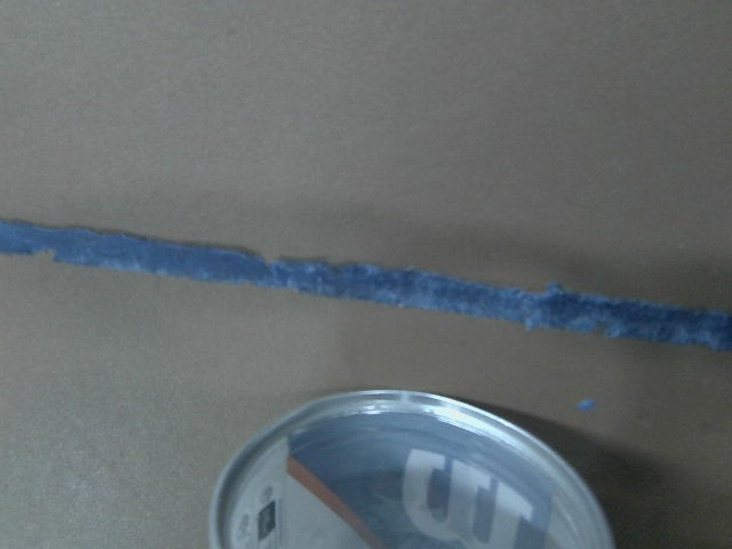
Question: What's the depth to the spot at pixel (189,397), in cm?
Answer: 14.9 centimeters

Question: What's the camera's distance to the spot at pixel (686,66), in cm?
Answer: 10.9 centimeters

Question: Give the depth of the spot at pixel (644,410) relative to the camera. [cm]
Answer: 13.7 centimeters

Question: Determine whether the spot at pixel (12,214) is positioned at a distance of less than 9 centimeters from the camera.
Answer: no

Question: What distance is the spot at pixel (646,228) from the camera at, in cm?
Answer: 12.1 centimeters

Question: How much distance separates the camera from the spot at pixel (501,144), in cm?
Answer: 11.8 centimeters

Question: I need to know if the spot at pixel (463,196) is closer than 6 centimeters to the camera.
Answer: no

